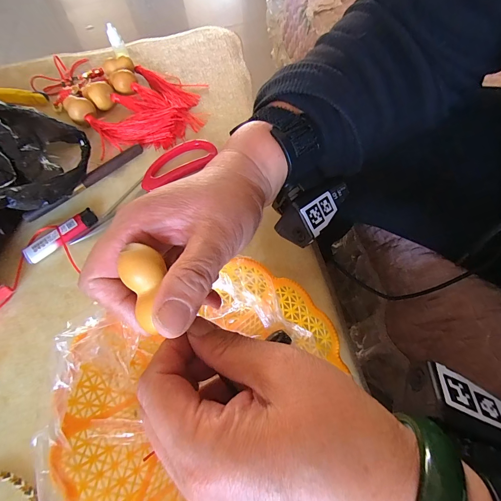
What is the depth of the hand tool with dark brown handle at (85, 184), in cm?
36.6
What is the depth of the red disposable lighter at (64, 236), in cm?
33.8
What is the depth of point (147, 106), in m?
0.42
